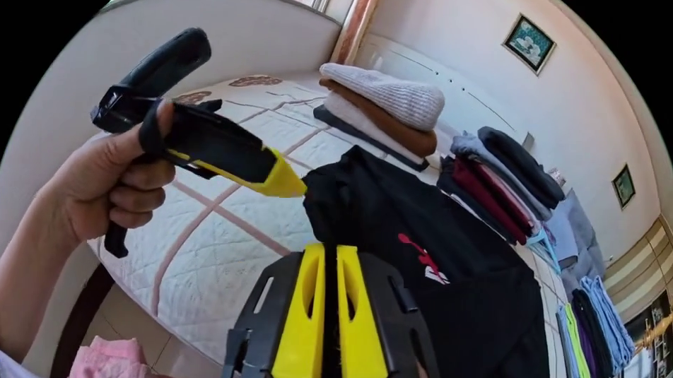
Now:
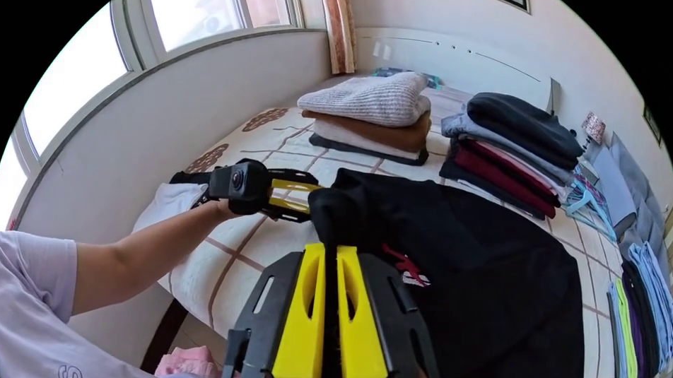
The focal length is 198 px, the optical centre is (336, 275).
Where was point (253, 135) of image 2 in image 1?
[241, 91]
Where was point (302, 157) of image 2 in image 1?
[303, 125]
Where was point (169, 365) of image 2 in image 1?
[88, 364]
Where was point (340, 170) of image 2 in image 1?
[354, 147]
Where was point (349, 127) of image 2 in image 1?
[366, 111]
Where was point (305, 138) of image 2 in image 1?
[306, 109]
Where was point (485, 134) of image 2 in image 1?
[493, 161]
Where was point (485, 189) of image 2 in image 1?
[472, 207]
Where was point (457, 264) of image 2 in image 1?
[469, 267]
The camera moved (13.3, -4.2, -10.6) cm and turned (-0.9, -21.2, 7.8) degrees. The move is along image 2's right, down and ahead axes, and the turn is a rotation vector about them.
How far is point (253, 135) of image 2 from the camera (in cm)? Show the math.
In image 1: (241, 91)
Lens distortion: too large to triangulate
Depth by eye ≈ 73.2 cm
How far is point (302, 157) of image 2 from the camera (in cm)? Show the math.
In image 1: (303, 125)
Lens distortion: too large to triangulate
Depth by eye ≈ 57.8 cm
